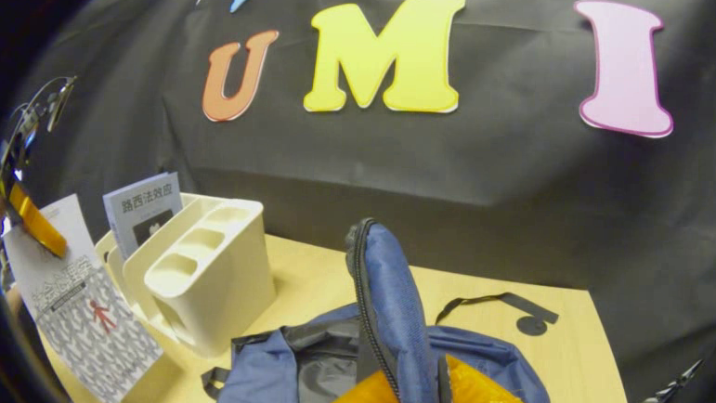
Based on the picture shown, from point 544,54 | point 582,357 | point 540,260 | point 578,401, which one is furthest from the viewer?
point 540,260

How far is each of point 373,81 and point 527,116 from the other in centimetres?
30.7

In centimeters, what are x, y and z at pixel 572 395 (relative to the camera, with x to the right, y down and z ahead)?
(27.0, 28.4, 24.7)

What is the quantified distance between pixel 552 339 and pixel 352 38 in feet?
2.49

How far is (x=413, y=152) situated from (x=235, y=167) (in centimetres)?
52.2

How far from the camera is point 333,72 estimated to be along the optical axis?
2.040 feet

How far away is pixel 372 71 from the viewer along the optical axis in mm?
578

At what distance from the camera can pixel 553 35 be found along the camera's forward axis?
369 mm

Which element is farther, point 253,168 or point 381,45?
point 253,168

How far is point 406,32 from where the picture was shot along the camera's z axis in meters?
0.52

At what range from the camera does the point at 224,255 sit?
396 millimetres

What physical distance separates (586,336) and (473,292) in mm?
237

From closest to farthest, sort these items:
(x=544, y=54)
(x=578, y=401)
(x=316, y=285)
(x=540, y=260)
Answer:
(x=578, y=401) → (x=544, y=54) → (x=540, y=260) → (x=316, y=285)

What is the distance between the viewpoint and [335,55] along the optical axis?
0.61 metres

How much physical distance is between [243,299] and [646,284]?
2.390 feet

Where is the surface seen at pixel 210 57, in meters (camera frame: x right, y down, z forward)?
(-0.483, -0.517, 0.763)

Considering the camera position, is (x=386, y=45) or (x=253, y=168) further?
(x=253, y=168)

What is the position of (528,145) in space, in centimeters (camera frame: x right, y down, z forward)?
(27.4, -11.6, 44.4)

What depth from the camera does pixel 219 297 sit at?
1.263 ft

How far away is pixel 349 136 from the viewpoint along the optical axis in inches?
24.97

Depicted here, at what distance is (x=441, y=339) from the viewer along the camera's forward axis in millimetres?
345

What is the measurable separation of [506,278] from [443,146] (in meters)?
0.32

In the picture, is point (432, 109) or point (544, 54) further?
point (432, 109)
